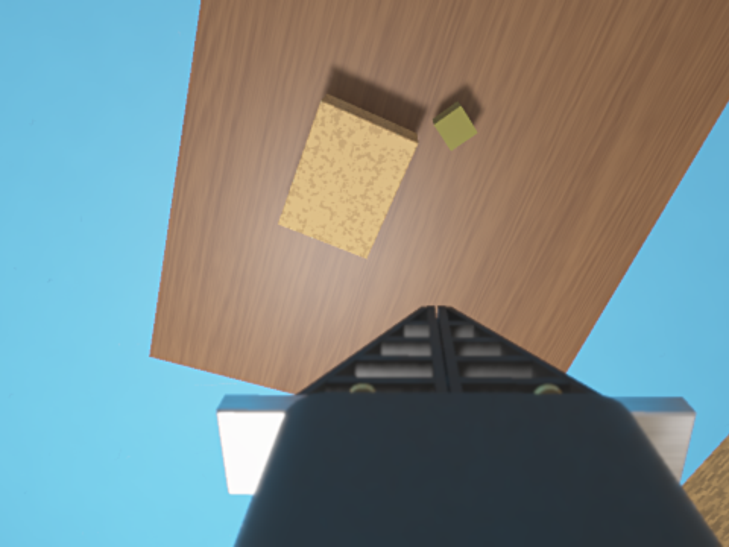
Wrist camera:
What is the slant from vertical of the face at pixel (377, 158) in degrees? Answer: 90
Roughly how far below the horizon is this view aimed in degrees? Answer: 63
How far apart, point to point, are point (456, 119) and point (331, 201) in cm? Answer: 11
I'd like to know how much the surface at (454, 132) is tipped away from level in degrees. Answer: 0
